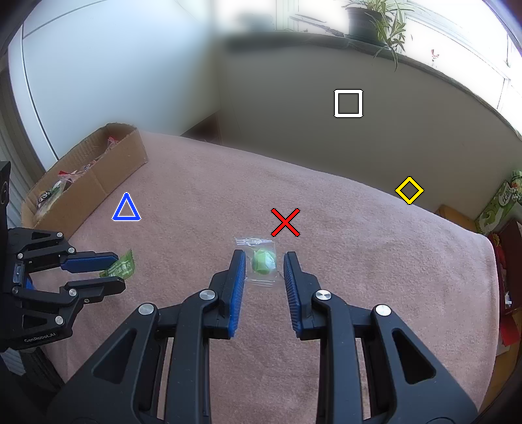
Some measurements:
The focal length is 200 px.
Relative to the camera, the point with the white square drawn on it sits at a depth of 50.4cm.
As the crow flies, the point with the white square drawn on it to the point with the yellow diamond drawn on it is 37.0cm.
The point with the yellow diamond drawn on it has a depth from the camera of 57.2cm.
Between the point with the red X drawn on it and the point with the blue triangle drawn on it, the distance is 21.4cm.
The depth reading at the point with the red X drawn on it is 20.9cm.
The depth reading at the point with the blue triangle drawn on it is 23.1cm.
